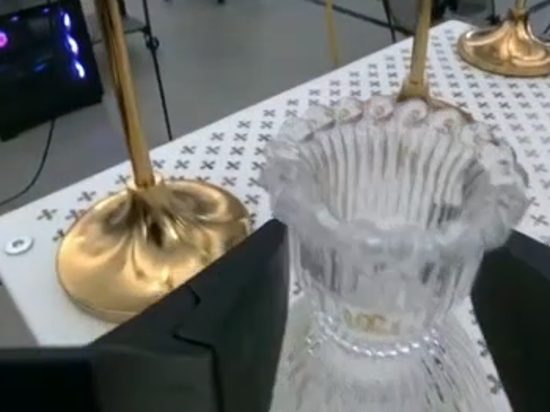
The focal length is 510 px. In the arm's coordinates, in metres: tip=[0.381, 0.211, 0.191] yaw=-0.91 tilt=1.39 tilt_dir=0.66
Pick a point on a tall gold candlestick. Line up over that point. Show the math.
Tall gold candlestick: pixel (154, 231)
Where the gripper would land: (371, 234)
Offset right in the image ≈ -0.065 m
Offset up in the image ≈ 0.043 m
Image right, in the arm's axes = (cos(yaw), sin(yaw)) = (cos(-0.91), sin(-0.91)) = (0.614, -0.790)
Image up, in the arm's axes = (-sin(yaw), cos(yaw)) = (0.790, 0.614)
Move = offset right × image right + offset up × image up = -0.065 × (0.614, -0.790) + 0.043 × (0.790, 0.614) = (-0.006, 0.078) m
Target = tip + move = (0.381, 0.211) + (-0.006, 0.078) = (0.375, 0.289) m
Distance to move = √((-0.006)² + 0.078²) = 0.078 m
Lined up before moving (within 0.02 m)? 0.078 ≥ 0.02, so no
